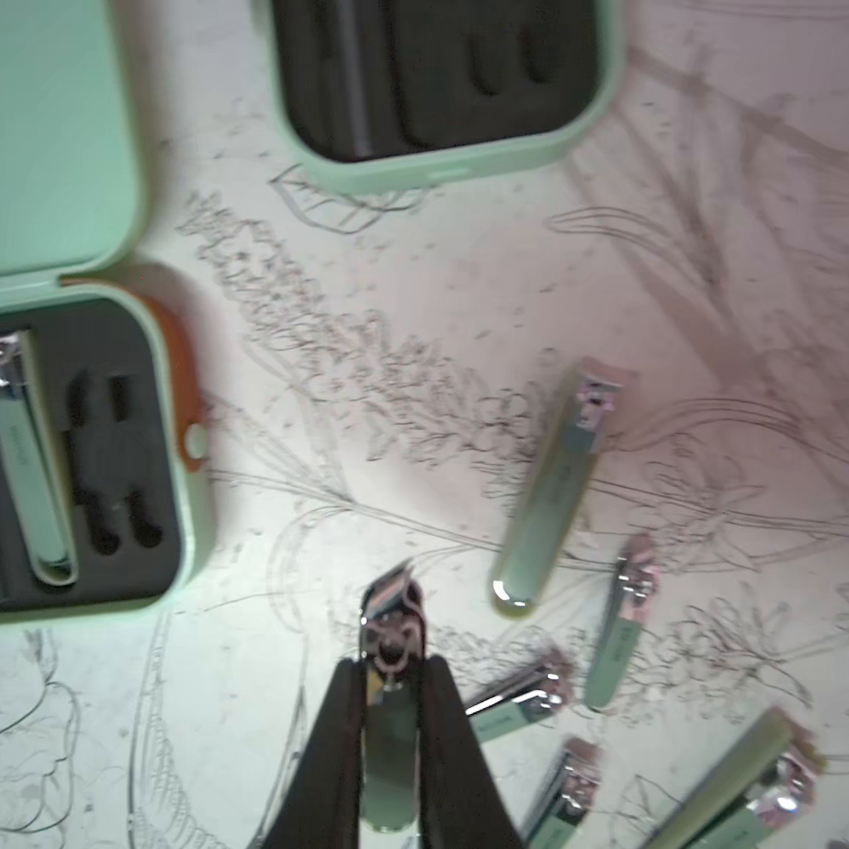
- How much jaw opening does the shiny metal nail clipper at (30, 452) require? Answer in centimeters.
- 2.1cm
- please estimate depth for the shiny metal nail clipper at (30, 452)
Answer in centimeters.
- 16.7cm
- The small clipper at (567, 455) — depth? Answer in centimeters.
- 15.7cm
